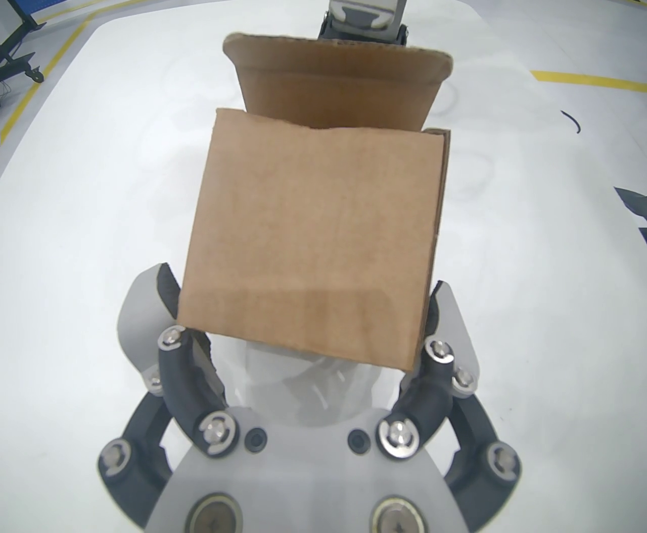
Prompt: Compute the depth of the cardboard carton at (x=313, y=237) in camera coordinates. (Unit: centimetres) Answer in a sentence.
Response: The depth is 8.4 centimeters.

Prompt: What's the z-distance of the surface at (x=215, y=255) from the camera, in centimetres? Tell me briefly.
Response: Maybe 8.4 centimeters.

Prompt: what is distance of the surface at (x=408, y=158) to the camera
(Unit: centimetres) Tell me briefly.
Response: Estimated at 8.4 centimeters.

Prompt: camera to the surface at (x=296, y=174) distance pls
(Unit: centimetres) Tell me briefly.
Response: Looks like 8.7 centimeters.

